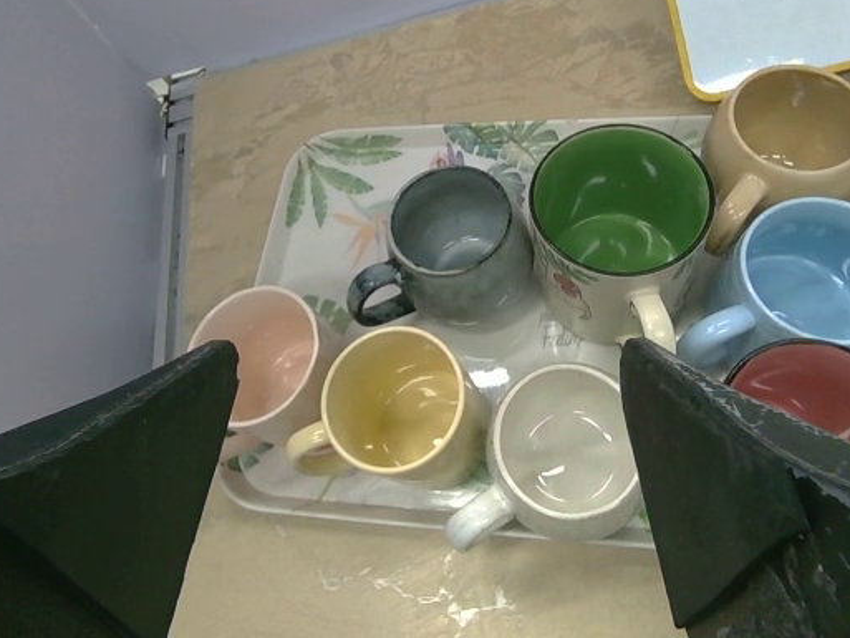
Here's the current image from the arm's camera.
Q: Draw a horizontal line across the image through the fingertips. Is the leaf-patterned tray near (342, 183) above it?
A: Yes.
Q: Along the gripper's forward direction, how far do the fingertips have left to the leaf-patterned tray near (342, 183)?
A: I'd say 326 mm.
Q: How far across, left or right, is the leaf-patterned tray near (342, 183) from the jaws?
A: Close to 91 mm left.
